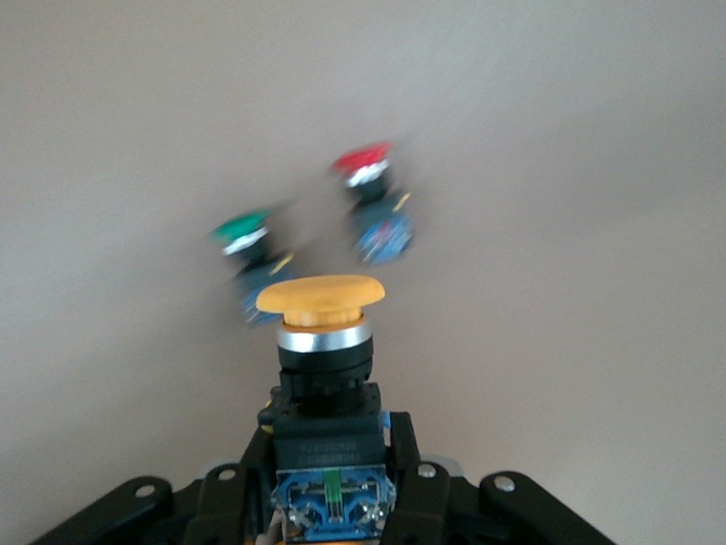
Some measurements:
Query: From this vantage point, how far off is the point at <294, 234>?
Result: Along the camera's viewing axis, the point at <294, 234> is 0.344 metres out.
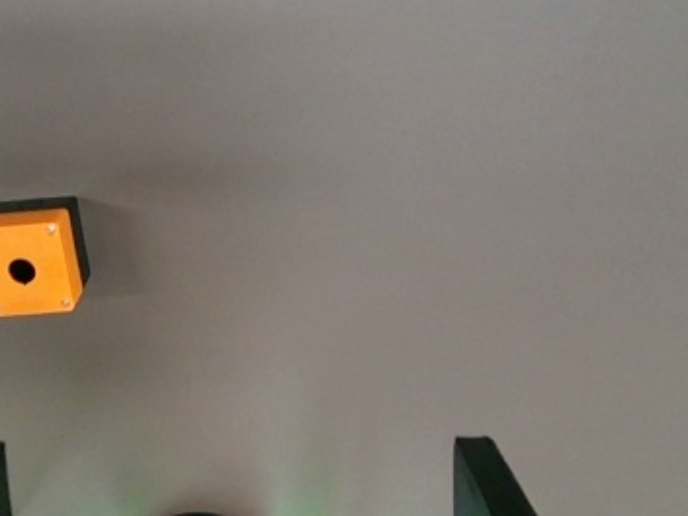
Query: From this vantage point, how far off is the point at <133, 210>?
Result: Along the camera's viewing axis, the point at <133, 210> is 0.641 metres out.
